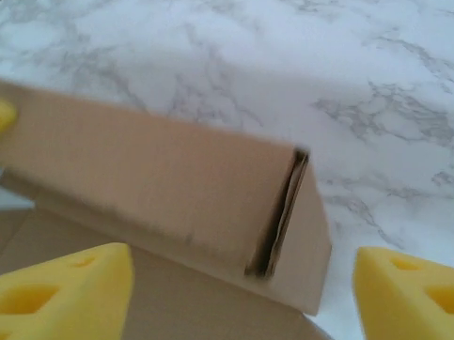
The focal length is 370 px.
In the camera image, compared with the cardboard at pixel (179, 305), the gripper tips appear higher.
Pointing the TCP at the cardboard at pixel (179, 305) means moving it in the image down.
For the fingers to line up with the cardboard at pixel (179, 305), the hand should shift 5 cm to the left.
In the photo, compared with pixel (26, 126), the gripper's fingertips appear lower.
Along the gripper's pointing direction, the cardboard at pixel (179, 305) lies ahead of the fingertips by 12 cm.
